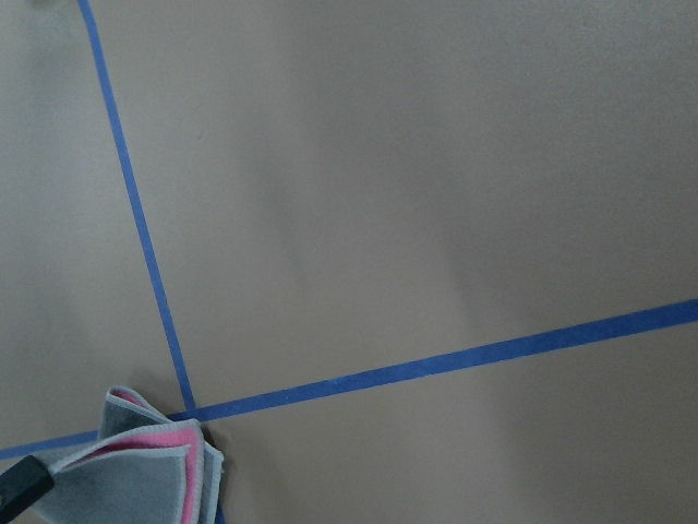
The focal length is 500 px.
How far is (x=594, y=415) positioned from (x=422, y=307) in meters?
0.102

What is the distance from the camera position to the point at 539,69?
0.833 feet

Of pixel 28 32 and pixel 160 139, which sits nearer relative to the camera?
pixel 160 139

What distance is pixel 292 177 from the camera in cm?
32.1

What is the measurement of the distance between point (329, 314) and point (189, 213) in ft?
0.431

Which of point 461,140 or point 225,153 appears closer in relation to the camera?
point 461,140

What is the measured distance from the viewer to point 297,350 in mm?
325

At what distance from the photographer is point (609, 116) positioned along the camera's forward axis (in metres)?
0.241

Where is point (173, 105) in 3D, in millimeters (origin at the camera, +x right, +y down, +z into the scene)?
(-126, -111, 362)

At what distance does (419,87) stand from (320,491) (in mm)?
255

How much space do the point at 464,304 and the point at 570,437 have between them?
85 mm

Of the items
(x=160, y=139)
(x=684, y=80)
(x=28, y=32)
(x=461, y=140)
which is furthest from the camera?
(x=28, y=32)

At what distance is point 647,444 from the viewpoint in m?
0.241

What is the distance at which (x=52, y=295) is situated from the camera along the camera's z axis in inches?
17.02

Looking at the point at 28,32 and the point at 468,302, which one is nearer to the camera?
the point at 468,302

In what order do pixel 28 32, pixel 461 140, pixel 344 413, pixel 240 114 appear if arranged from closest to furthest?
1. pixel 461 140
2. pixel 344 413
3. pixel 240 114
4. pixel 28 32

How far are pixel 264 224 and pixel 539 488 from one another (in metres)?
0.222

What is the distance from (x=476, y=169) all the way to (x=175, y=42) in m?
0.237

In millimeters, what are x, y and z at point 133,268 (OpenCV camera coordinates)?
(-166, 6, 387)

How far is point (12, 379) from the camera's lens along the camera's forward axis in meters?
0.464

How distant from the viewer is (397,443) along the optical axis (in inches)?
11.72

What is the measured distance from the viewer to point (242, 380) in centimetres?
34.6

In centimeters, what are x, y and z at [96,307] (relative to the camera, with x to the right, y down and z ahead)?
(-20.5, 3.8, 40.8)
